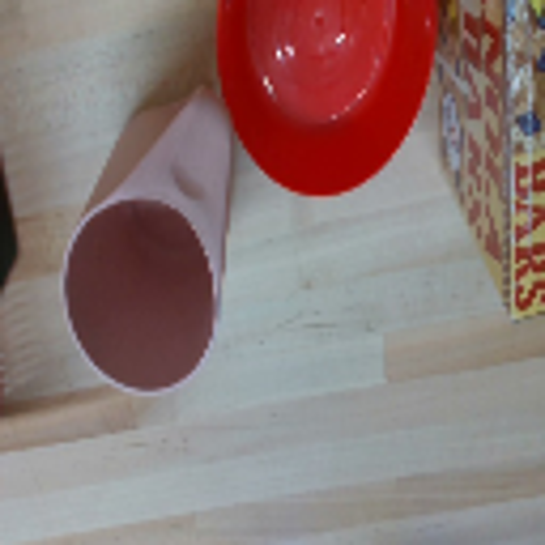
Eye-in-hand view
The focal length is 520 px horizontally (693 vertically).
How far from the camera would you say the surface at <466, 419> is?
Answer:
approx. 16.2 inches
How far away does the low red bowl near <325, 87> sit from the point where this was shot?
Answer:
approx. 12.4 inches
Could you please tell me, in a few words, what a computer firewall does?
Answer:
Filters network traffic
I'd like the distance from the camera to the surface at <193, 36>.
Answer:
approx. 12.5 inches
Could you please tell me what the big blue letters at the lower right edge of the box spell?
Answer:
The big letters there are red rather than blue, and they spell "BARS".
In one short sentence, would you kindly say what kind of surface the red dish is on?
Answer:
The red dish is on a light wooden surface.
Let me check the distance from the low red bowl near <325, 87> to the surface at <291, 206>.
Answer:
approx. 2.5 inches
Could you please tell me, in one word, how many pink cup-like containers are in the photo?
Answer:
One
